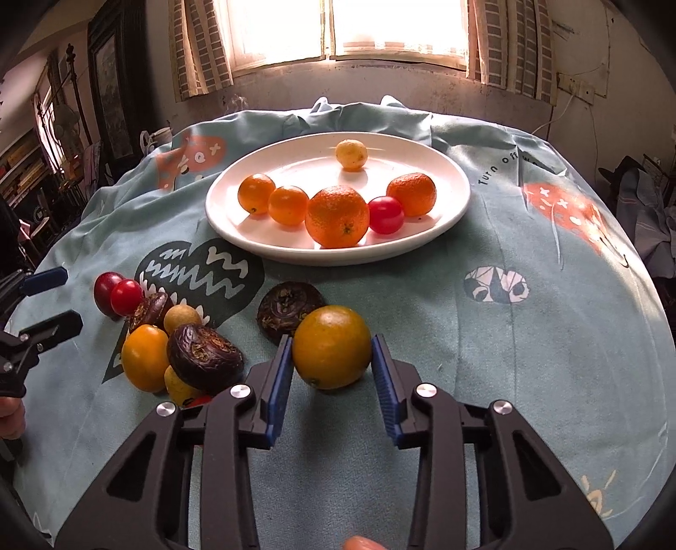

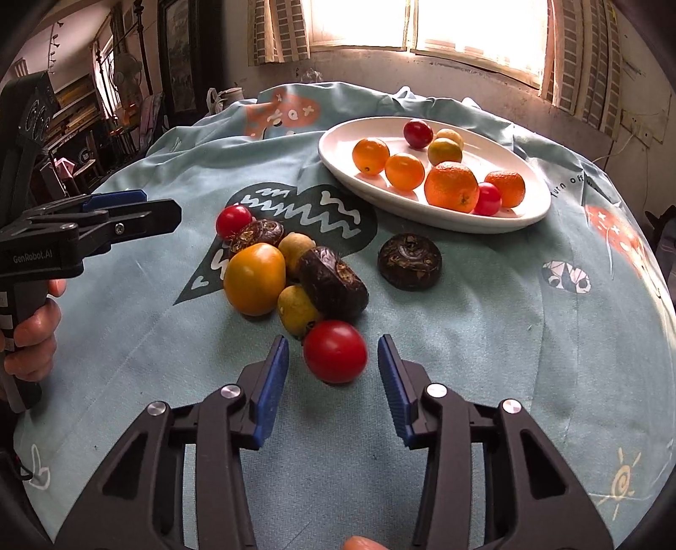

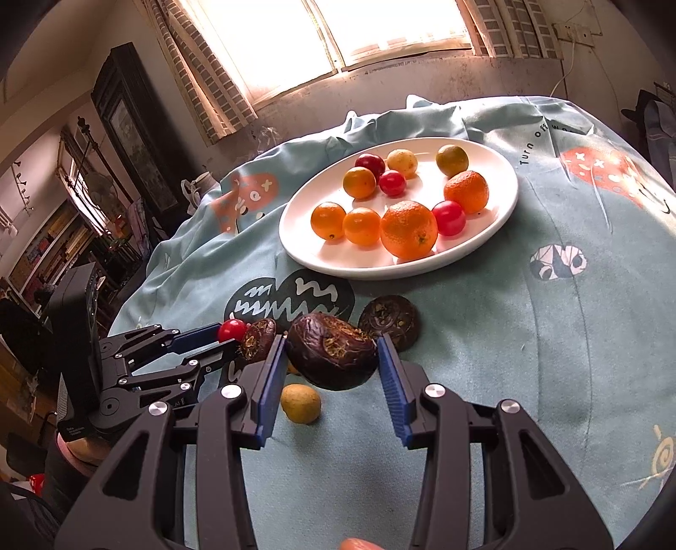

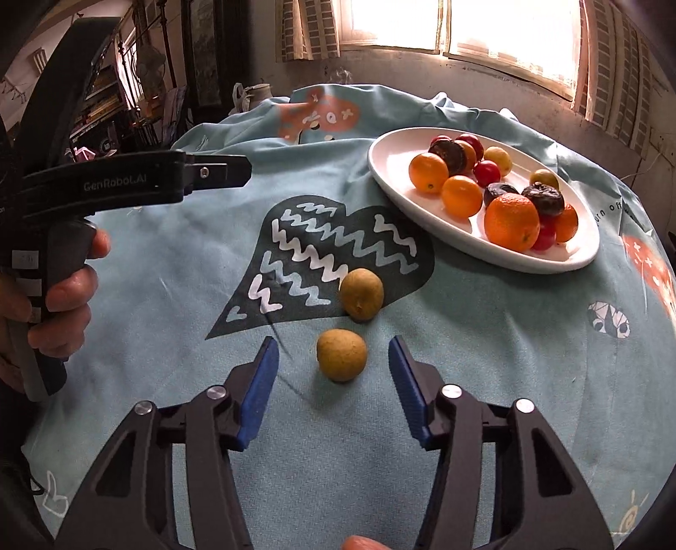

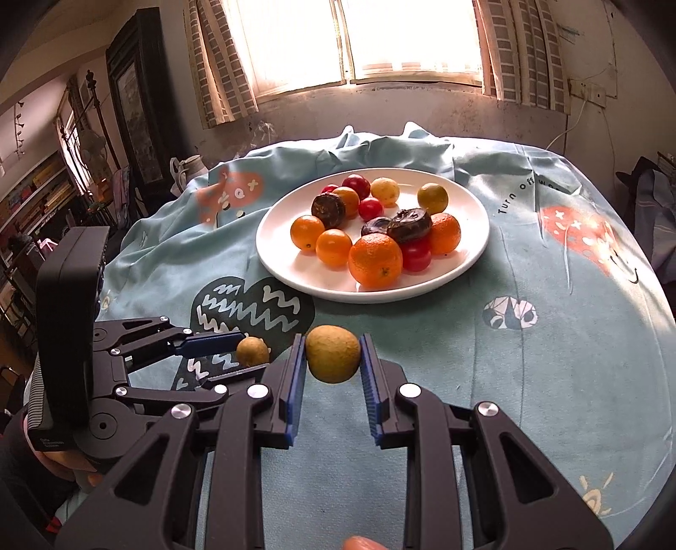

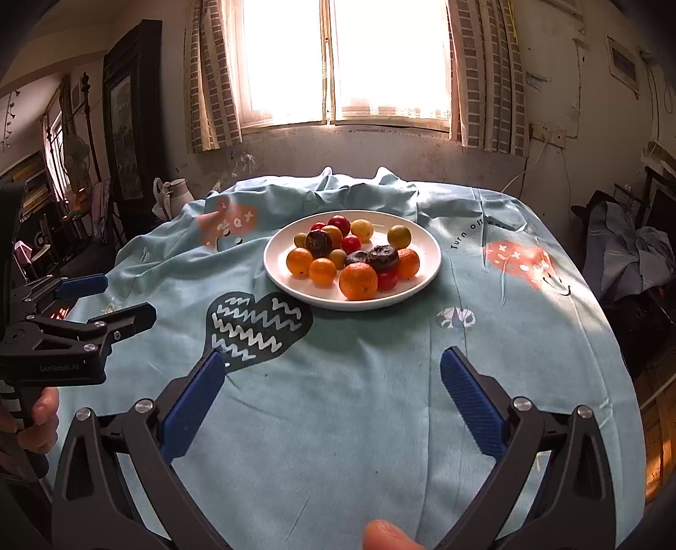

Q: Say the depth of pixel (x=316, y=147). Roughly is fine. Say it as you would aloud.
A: One hundred eleven centimetres
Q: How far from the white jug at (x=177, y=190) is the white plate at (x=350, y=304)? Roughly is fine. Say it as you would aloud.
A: One hundred five centimetres
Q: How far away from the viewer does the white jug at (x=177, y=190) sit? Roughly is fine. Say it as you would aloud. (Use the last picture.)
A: Ninety-four centimetres
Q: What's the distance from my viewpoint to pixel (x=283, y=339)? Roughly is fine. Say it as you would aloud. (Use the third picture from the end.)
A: Fifteen centimetres
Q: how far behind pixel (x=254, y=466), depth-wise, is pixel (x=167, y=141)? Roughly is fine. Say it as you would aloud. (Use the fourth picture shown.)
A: One hundred thirty-two centimetres
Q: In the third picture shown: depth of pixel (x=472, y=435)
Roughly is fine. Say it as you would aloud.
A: Six centimetres
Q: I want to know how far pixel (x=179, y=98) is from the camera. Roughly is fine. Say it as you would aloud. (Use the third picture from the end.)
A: One hundred twenty-five centimetres
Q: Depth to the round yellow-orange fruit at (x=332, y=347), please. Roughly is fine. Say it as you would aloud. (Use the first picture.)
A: Eleven centimetres
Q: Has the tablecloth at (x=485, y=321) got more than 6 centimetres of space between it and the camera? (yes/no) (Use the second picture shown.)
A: Yes
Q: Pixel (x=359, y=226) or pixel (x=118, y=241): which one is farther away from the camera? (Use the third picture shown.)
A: Pixel (x=118, y=241)
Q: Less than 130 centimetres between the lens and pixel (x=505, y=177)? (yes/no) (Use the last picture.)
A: Yes
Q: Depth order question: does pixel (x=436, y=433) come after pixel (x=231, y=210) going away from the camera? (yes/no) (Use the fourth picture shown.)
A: No
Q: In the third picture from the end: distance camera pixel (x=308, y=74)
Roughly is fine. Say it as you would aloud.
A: One hundred four centimetres
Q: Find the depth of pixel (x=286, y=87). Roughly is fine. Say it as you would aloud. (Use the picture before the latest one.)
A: Ninety-four centimetres
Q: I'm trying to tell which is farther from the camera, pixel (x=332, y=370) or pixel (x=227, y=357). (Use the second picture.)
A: Pixel (x=227, y=357)
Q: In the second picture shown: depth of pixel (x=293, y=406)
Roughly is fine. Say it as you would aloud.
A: Twelve centimetres
